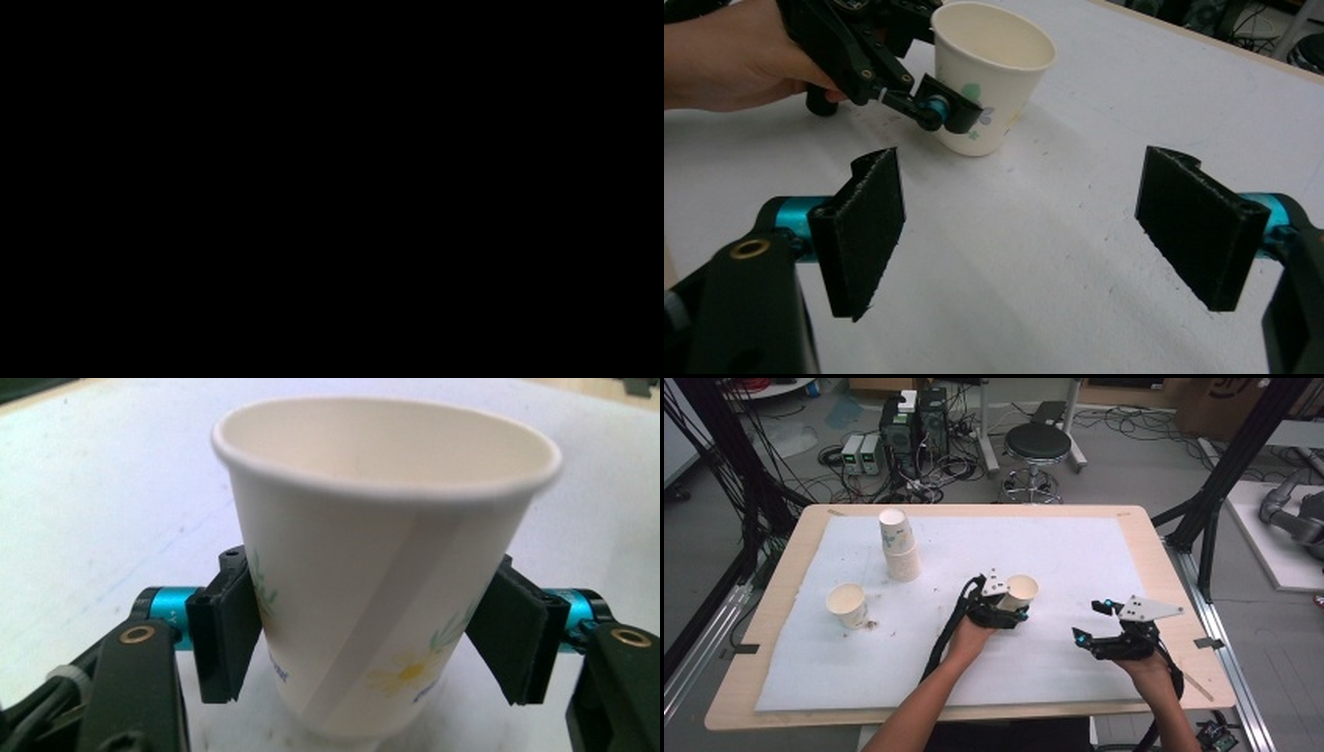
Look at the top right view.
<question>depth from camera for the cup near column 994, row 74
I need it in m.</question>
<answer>Roughly 0.191 m.</answer>
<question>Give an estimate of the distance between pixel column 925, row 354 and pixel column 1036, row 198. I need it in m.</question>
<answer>Roughly 0.114 m.</answer>
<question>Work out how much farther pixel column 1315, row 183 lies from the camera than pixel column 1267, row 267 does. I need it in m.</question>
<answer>Roughly 0.046 m.</answer>
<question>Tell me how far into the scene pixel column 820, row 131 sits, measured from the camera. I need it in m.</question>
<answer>Roughly 0.267 m.</answer>
